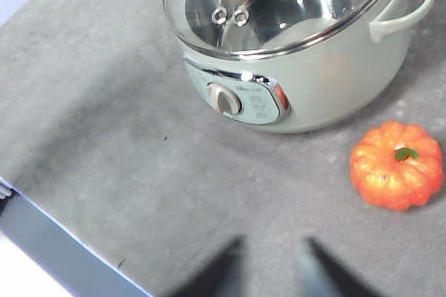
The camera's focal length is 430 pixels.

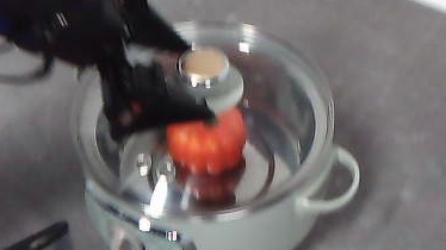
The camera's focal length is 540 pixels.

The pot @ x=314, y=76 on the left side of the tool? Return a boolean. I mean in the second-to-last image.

False

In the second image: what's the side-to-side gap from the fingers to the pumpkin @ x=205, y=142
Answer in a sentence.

For the fingers to line up with the pumpkin @ x=205, y=142, the hand should shift 0.055 meters to the left.

